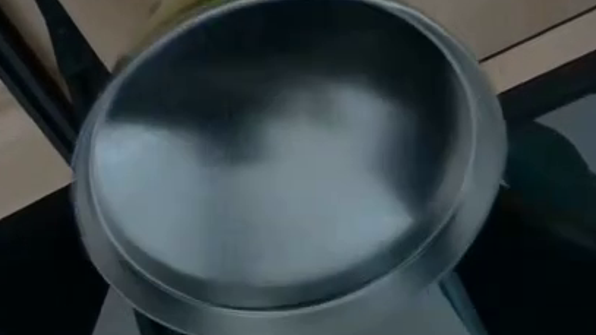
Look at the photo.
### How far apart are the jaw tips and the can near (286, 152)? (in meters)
0.024 m

